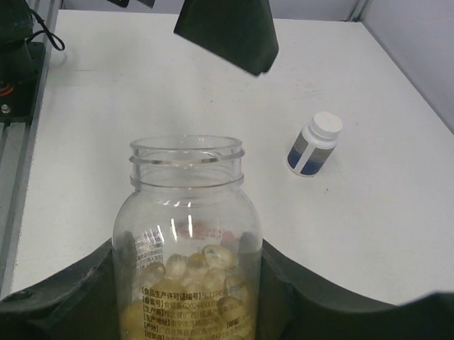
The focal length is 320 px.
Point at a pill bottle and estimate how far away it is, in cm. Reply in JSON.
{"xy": [187, 239], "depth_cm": 8.6}
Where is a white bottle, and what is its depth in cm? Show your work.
Location: (317, 139)
Edge pixels: (295, 173), (334, 115)
Size in the image = √((334 - 295)² + (173 - 115)²) = 70 px
Physical size ≈ 9.4 cm
Distance from the camera = focal length · physical size / size in the image = 320 · 9.4 / 70 = 43.0 cm
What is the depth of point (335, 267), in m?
0.394
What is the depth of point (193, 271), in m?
0.087
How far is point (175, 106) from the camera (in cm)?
52.6
